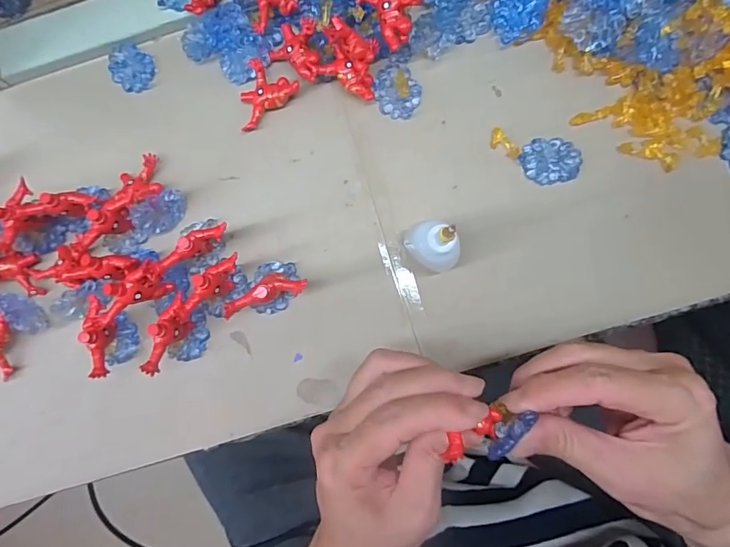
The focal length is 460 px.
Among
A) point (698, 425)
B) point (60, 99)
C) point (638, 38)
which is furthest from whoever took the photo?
point (60, 99)

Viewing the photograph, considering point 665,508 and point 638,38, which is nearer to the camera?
point 665,508

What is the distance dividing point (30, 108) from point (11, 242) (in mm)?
107

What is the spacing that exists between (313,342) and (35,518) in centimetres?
104.7

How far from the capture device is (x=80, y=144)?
32.4 cm

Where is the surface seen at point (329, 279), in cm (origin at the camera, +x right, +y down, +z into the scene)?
(-2.5, 0.4, 31.4)

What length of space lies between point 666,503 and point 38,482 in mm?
364

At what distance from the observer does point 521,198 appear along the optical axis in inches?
12.25

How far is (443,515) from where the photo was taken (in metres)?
0.38

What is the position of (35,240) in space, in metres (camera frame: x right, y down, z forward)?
(-0.234, -0.023, 0.314)

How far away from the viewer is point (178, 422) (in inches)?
11.90

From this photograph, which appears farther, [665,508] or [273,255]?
[273,255]

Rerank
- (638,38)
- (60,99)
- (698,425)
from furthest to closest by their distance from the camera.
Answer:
(60,99), (638,38), (698,425)

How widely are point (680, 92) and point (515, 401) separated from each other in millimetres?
230

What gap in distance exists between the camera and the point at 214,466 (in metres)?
0.49

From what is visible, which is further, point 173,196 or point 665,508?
point 173,196

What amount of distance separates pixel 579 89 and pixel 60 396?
407mm

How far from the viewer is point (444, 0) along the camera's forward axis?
12.14 inches

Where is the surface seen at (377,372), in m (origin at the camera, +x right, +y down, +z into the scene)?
(0.006, 0.050, 0.243)

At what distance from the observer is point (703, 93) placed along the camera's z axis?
0.993 feet

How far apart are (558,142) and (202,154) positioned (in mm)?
244

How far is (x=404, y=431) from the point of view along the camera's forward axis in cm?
20.4

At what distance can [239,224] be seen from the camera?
0.32m
